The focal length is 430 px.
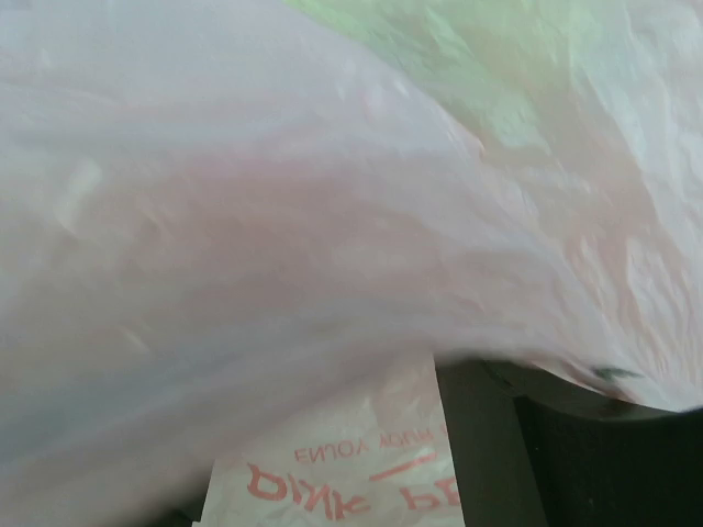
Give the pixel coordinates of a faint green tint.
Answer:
[483,99]

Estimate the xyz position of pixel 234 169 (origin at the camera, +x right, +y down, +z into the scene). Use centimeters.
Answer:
(-5.9, -4.9, 21.3)

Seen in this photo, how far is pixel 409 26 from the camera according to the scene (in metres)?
0.221

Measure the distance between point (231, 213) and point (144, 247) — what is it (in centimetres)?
4.5

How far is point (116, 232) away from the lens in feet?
0.696

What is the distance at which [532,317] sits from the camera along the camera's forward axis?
0.731 feet

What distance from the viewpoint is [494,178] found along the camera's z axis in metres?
0.223

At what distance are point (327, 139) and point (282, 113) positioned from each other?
0.026 metres

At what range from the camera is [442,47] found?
223mm

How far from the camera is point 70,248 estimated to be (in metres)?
0.212

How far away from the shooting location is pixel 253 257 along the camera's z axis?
21.2 cm

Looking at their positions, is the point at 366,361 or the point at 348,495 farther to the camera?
the point at 366,361

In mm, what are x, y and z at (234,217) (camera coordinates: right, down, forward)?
(-59, -25, 213)

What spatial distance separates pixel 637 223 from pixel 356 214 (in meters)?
0.147

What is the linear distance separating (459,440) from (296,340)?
131 mm

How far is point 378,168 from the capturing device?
0.218 meters
